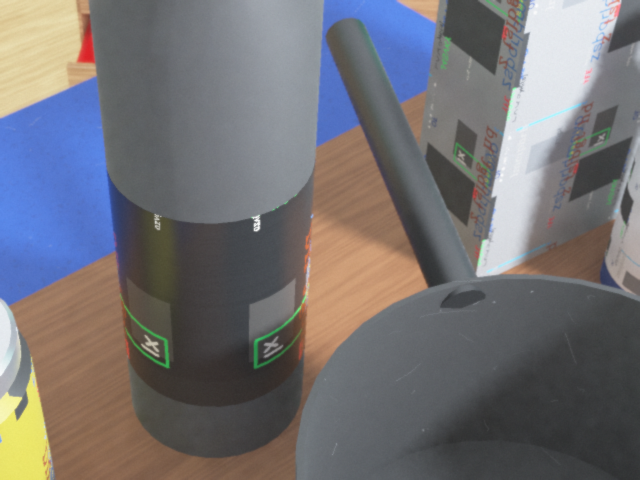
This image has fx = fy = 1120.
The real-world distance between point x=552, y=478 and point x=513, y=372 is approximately 6cm.
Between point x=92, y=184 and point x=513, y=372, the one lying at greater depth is point x=92, y=184.
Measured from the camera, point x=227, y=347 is 49cm away.
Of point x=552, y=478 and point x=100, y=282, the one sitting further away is point x=100, y=282.
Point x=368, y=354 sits 47cm from the camera.
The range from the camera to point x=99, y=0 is 40cm.
